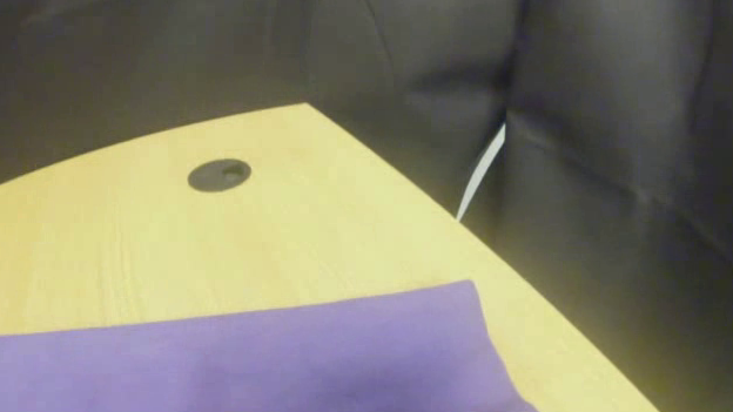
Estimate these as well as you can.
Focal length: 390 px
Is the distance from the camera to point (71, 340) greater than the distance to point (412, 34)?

nope

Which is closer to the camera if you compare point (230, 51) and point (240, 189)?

point (240, 189)

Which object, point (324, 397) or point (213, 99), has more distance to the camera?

point (213, 99)

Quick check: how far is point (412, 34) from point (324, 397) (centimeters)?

48.0 cm

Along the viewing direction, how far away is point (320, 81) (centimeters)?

47.8 cm

